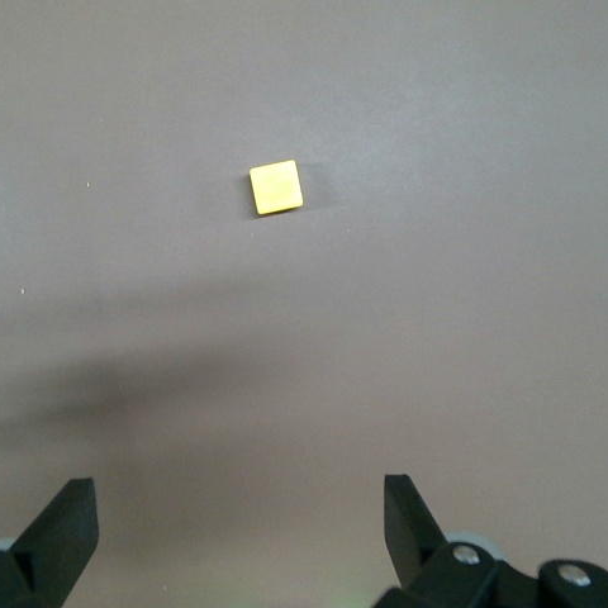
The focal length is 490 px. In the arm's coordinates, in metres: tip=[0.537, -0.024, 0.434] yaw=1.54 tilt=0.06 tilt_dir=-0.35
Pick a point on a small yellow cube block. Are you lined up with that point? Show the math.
Small yellow cube block: at (276, 184)
Going straight down, the gripper lands at: (267, 292)
Error right in the image ≈ 0.012 m
Error up in the image ≈ 0.124 m
Image right, in the arm's axes = (cos(yaw), sin(yaw)) = (cos(1.54), sin(1.54)) = (0.031, 1.000)
Image up, in the arm's axes = (-sin(yaw), cos(yaw)) = (-1.000, 0.031)
Move = error right × image right + error up × image up = 0.012 × (0.031, 1.000) + 0.124 × (-1.000, 0.031) = (-0.124, 0.016) m
Target = tip + move = (0.537, -0.024) + (-0.124, 0.016) = (0.413, -0.008) m
Distance to move = √((-0.124)² + 0.016²) = 0.125 m
Lined up (within 0.02 m)? 0.125 ≥ 0.02, so no
